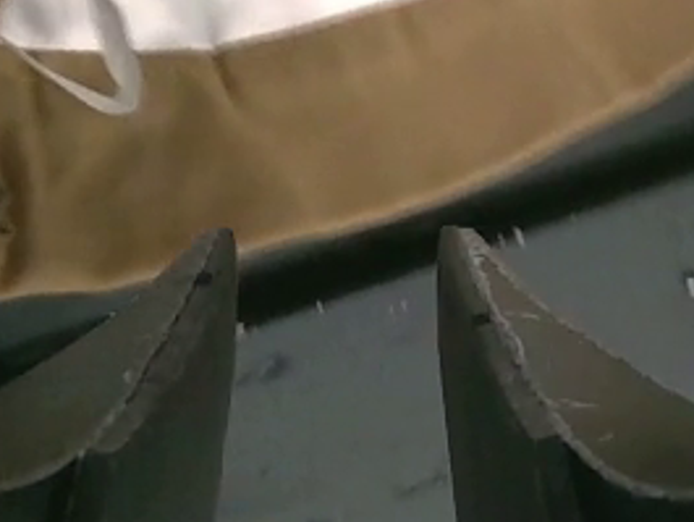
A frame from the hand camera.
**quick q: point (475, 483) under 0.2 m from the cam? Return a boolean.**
True

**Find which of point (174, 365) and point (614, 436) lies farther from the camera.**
Point (174, 365)

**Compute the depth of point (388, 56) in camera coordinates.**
0.207 m

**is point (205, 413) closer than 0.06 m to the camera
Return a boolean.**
False

